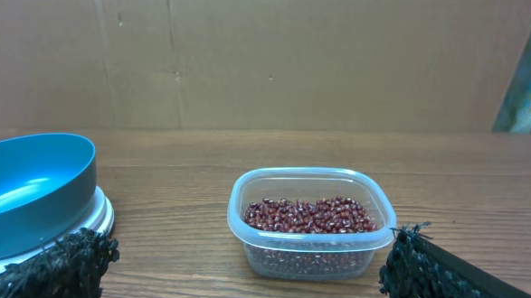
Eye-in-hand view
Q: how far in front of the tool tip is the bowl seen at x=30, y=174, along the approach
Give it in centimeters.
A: About 24.4 centimeters, forward only.
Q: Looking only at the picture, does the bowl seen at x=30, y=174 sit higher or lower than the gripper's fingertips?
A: In the picture, the bowl seen at x=30, y=174 appears higher than the gripper's fingertips.
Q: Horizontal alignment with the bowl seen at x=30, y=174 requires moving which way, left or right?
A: From what I can see, left.
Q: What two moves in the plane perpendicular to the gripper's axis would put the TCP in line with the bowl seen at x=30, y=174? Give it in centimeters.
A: You'd move 28.4 centimeters to the left and 12.6 centimeters down.
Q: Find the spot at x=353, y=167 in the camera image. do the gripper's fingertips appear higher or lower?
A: The gripper's fingertips are lower in the camera image.
